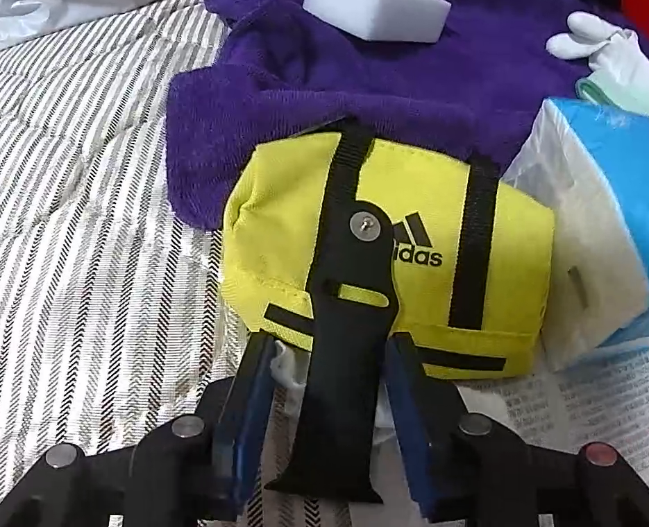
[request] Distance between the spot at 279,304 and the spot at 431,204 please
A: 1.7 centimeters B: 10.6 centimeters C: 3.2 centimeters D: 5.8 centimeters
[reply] D: 5.8 centimeters
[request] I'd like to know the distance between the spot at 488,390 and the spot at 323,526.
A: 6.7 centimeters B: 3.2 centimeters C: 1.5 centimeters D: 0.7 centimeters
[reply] A: 6.7 centimeters
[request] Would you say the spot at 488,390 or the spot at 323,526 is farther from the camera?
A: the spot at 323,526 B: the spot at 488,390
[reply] B: the spot at 488,390
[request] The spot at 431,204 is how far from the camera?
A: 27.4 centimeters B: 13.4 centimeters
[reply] B: 13.4 centimeters
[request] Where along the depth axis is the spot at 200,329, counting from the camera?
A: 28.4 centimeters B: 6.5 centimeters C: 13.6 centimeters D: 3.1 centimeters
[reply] C: 13.6 centimeters
